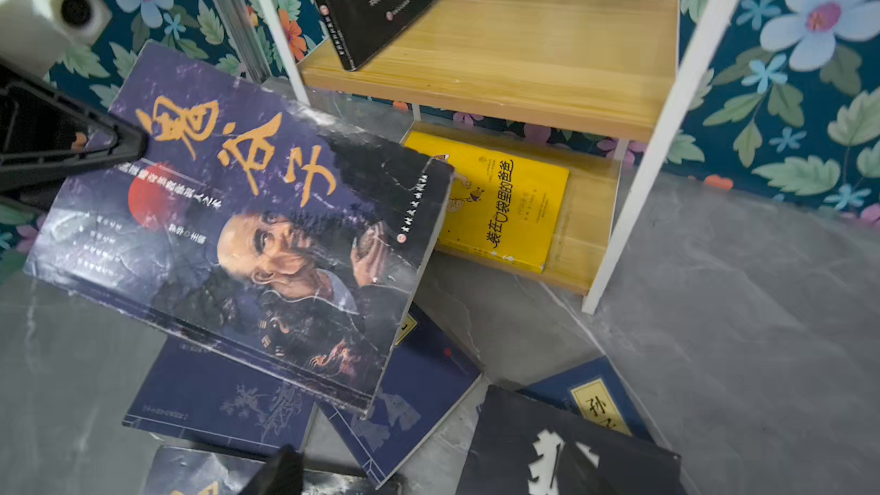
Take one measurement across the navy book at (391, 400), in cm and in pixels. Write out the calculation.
Real span ≈ 12.9 cm
Edge pixels: (348, 447), (449, 339)
Span in pixels = √((449 - 348)² + (447 - 339)²) = 148 px
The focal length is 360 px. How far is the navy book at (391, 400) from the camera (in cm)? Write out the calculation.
Distance from the camera = focal length · real span / span in pixels = 360 · 12.9 / 148 = 31.4 cm
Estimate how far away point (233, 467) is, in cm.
30.9
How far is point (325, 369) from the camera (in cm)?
20.1
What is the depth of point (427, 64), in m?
0.29
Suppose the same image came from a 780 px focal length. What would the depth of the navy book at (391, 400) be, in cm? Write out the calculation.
Distance from the camera = focal length · real span / span in pixels = 780 · 12.9 / 148 = 68.0 cm
